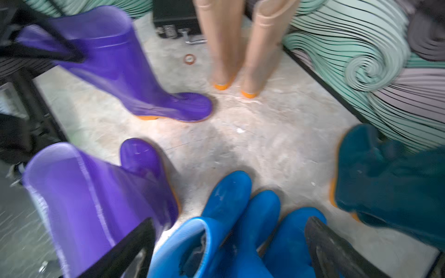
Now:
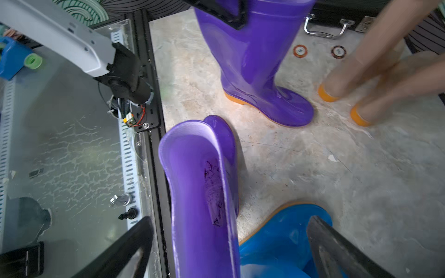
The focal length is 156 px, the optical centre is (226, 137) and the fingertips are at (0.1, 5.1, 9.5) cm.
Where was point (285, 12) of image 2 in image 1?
[118, 41]
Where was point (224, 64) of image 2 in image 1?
[114, 93]
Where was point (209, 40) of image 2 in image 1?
[86, 78]
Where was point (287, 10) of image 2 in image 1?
[118, 39]
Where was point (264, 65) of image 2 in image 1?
[142, 81]
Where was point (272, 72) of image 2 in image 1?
[154, 84]
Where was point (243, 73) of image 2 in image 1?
[132, 94]
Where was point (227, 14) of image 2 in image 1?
[58, 54]
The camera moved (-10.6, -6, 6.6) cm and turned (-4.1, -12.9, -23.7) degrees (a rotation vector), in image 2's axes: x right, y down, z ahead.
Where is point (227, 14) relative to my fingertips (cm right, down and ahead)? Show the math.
In image 1: (58, 54)
Lens distortion: small
Corrected for the turn = (58, 54) rotated by (4.1, 12.9, 23.7) degrees = (154, 6)
Shift in x = 154 - 227 = -73 px
Pixels from centre = 154 - 226 = -72 px
Depth = (focal length * move right - pixels from centre * move ahead) / shift = (156 * (-10.6) - (-72) * 6.6) / (-73) = (-1653.6 - (-475.2)) / (-73) = -1178.4 / (-73) = 16.1 cm
Right of the camera ≈ 0.1 cm
Down from the camera ≈ -11.8 cm
Offset = (right, down, depth) - fingertips = (0.1, -11.8, 16.1) - (0.1, 5.1, 9.5) = (0.0, -16.9, 6.6) cm
Between the fingers? no
